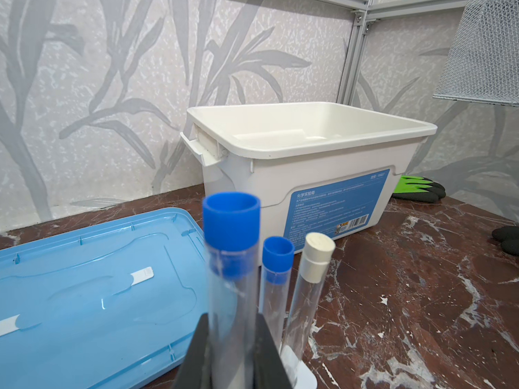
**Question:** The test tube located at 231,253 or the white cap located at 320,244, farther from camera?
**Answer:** The white cap.

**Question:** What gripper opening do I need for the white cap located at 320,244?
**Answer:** 1.4 centimetres.

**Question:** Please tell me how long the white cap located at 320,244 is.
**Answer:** 2.6 centimetres.

